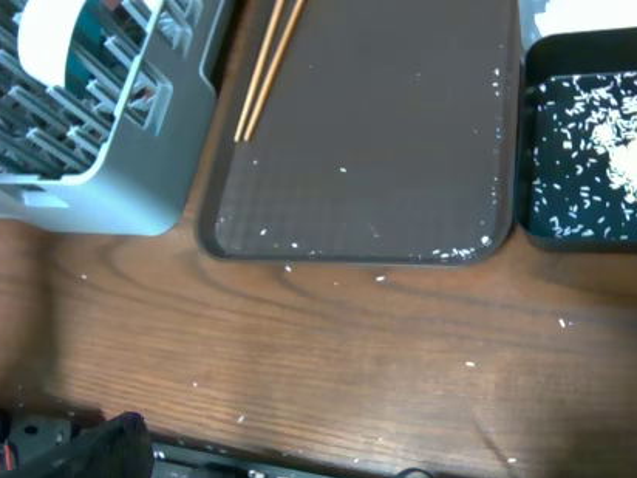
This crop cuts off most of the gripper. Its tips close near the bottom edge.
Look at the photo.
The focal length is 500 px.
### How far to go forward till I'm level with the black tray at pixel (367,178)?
382 mm more.

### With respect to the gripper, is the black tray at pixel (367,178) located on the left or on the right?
Confirmed: left.

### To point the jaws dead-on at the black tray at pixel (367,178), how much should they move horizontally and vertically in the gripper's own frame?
Move the gripper 25 mm left and 38 mm down.

